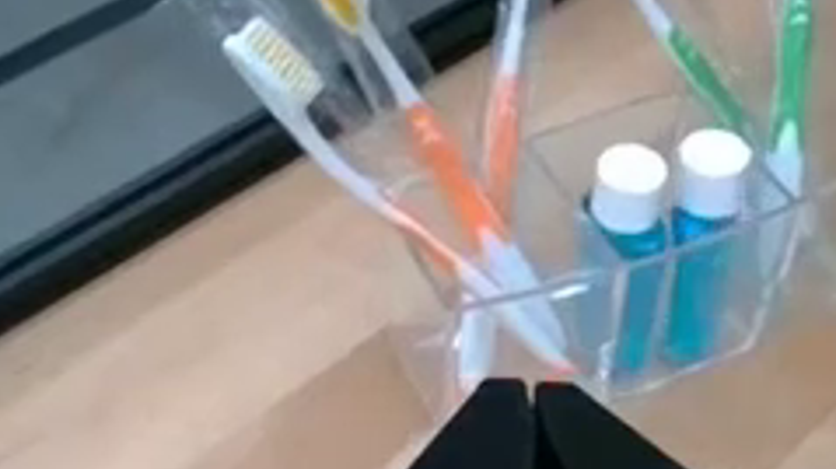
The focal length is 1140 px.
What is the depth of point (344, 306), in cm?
45.1
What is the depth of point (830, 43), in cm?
56.3
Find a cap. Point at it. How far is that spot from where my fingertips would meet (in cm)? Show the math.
Where the fingertips would meet: at (521, 430), depth ≈ 11.0 cm
Cap: at (711, 152), depth ≈ 38.8 cm
Forward = object depth − fingertip depth = 38.8 − 11.0 = 27.8 cm
Right of the fingertips ≈ 9.1 cm
Down from the fingertips ≈ -4.6 cm
Total distance = √(forward² + right² + down²) = √(27.8² + 9.1² + (-4.6)²) = 29.6 cm
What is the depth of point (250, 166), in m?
0.50
